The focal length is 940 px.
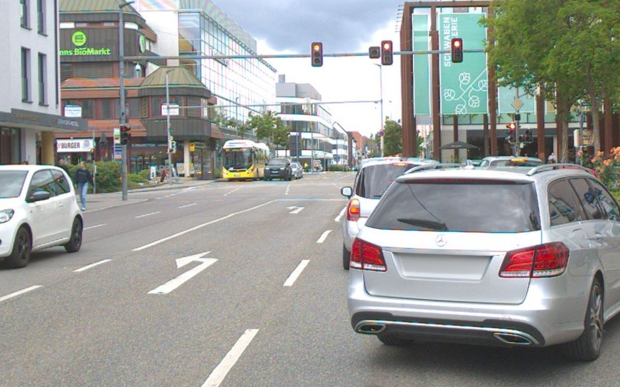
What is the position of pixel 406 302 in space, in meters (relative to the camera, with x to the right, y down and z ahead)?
(0.69, 0.75, 6.75)

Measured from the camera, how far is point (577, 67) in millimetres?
26835

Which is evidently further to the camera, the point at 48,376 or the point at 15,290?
the point at 15,290

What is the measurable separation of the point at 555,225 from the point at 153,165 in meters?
76.3

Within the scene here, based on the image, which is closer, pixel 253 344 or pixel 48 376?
pixel 48 376

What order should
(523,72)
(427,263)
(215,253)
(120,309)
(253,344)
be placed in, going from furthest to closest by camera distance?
(523,72), (215,253), (120,309), (253,344), (427,263)

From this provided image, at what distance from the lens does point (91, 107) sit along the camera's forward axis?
81.4 m

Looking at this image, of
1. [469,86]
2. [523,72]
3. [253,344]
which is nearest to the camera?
[253,344]

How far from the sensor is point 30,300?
1072 centimetres

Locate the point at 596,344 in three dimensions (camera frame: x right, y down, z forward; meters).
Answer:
(2.15, 1.09, 6.92)

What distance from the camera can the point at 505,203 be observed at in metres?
6.55

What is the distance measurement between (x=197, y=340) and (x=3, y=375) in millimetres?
1781

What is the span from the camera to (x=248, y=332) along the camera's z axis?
28.3 feet

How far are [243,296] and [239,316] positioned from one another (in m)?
1.45

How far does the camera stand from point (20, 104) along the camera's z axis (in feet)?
142

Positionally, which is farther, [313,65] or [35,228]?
[313,65]

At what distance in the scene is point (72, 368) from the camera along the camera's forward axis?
7255mm

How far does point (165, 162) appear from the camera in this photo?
81066mm

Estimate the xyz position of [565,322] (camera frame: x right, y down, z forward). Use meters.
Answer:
(1.76, 0.86, 6.38)

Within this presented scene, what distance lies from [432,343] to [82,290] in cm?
518

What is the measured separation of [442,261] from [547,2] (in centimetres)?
2352

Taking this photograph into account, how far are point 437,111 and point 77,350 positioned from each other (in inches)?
2523

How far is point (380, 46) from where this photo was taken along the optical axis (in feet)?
133
